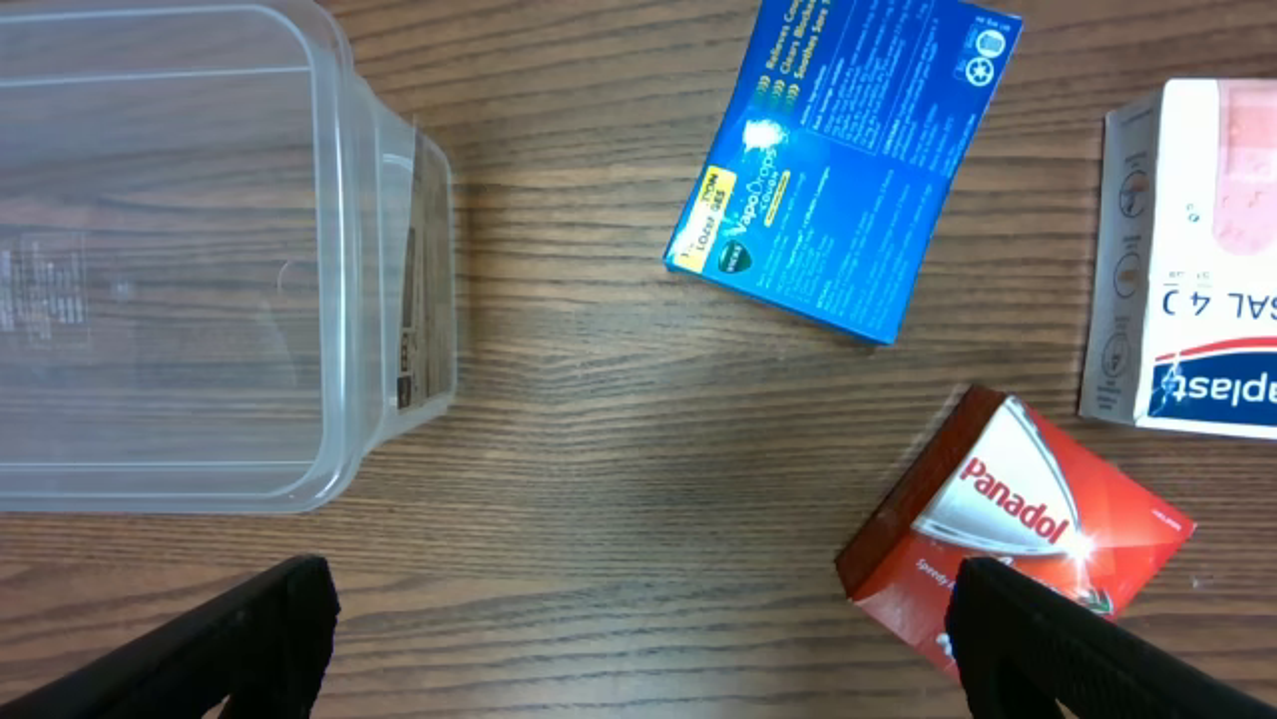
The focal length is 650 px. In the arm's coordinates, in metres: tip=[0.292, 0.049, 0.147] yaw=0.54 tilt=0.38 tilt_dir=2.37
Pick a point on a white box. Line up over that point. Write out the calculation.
White box: at (1182, 356)
Where the gripper would land: (675, 422)
Offset right in the picture ≈ 0.155 m
Offset up in the picture ≈ 0.031 m
Picture right, in the arm's axes = (cos(yaw), sin(yaw)) = (cos(0.54), sin(0.54)) = (0.858, 0.514)
Picture up, in the arm's axes = (-sin(yaw), cos(yaw)) = (-0.514, 0.858)
Move = offset right × picture right + offset up × picture up = 0.155 × (0.858, 0.514) + 0.031 × (-0.514, 0.858) = (0.117, 0.106) m
Target = tip + move = (0.292, 0.049) + (0.117, 0.106) = (0.409, 0.155) m
Length of the move = √(0.117² + 0.106²) = 0.158 m
Lined up before the move (within 0.02 m)? 0.158 ≥ 0.02, so no
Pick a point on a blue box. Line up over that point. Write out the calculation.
Blue box: at (870, 72)
Where the gripper would land: (675, 422)
Offset right in the picture ≈ 0.063 m
Offset up in the picture ≈ 0.121 m
Picture right, in the arm's axes = (cos(yaw), sin(yaw)) = (cos(0.54), sin(0.54)) = (0.858, 0.514)
Picture up, in the arm's axes = (-sin(yaw), cos(yaw)) = (-0.514, 0.858)
Move = offset right × picture right + offset up × picture up = 0.063 × (0.858, 0.514) + 0.121 × (-0.514, 0.858) = (-0.008, 0.136) m
Target = tip + move = (0.292, 0.049) + (-0.008, 0.136) = (0.284, 0.185) m
Length of the move = √((-0.008)² + 0.136²) = 0.136 m
Lined up before the move (within 0.02 m)? 0.136 ≥ 0.02, so no
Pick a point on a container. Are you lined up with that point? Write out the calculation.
Container: at (228, 316)
Where the gripper would land: (675, 422)
Offset right in the picture ≈ -0.190 m
Offset up in the picture ≈ 0.039 m
Picture right, in the arm's axes = (cos(yaw), sin(yaw)) = (cos(0.54), sin(0.54)) = (0.858, 0.514)
Picture up, in the arm's axes = (-sin(yaw), cos(yaw)) = (-0.514, 0.858)
Move = offset right × picture right + offset up × picture up = -0.190 × (0.858, 0.514) + 0.039 × (-0.514, 0.858) = (-0.183, -0.064) m
Target = tip + move = (0.292, 0.049) + (-0.183, -0.064) = (0.109, -0.015) m
Length of the move = √((-0.183)² + (-0.064)²) = 0.194 m
Lined up (within 0.02 m)? 0.194 ≥ 0.02, so no
